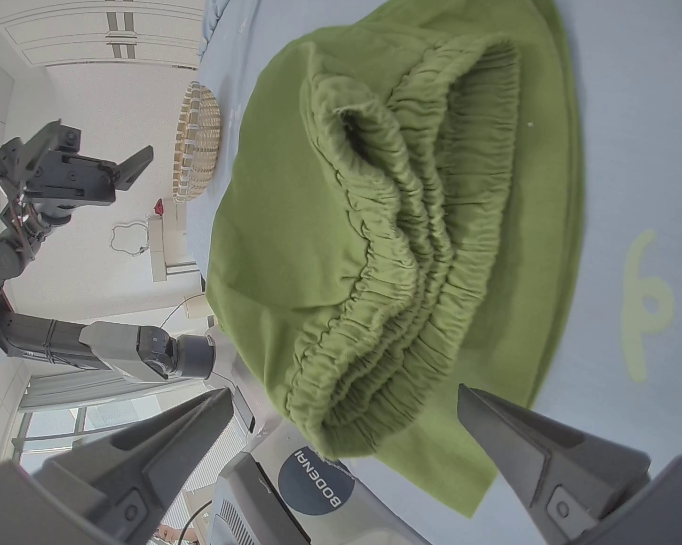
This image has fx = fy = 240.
depth of the spot at (x=178, y=312) (cm) = 328.7
the spot at (x=503, y=124) to the spot at (x=133, y=120) dist (cm) = 372.6
measured depth of the spot at (x=499, y=160) (cm) = 7.8
